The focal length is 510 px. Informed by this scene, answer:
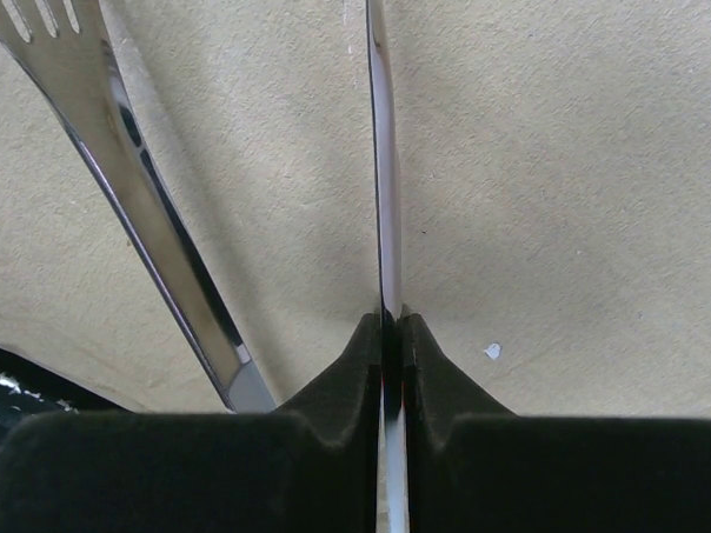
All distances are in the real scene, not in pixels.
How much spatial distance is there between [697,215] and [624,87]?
0.042 metres

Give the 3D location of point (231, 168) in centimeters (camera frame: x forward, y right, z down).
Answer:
(13.3, -3.1, -2.5)

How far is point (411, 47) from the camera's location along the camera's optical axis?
0.115 metres

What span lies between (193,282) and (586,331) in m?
0.115

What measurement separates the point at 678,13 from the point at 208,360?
0.147m

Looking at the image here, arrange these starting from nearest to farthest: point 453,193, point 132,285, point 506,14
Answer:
point 506,14, point 453,193, point 132,285

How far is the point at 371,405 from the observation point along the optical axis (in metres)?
0.082

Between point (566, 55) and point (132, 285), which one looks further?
point (132, 285)

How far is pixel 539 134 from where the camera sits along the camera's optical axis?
4.81 inches

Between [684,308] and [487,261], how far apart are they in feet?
0.203

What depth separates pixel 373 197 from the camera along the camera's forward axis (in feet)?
0.439

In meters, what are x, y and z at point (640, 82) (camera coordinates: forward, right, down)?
(0.114, 0.067, -0.043)

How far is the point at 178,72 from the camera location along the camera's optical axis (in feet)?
0.403

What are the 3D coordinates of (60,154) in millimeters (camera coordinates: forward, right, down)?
(135, -75, -29)

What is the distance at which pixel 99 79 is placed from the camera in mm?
121

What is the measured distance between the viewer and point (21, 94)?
0.129 meters

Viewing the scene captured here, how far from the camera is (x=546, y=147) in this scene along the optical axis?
12.4 centimetres

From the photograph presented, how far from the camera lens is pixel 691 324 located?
144mm

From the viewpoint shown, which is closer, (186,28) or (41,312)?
(186,28)

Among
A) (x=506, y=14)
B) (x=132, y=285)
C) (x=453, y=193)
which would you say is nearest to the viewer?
(x=506, y=14)

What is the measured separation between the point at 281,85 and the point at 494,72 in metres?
0.050

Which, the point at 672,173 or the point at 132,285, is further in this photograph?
the point at 132,285
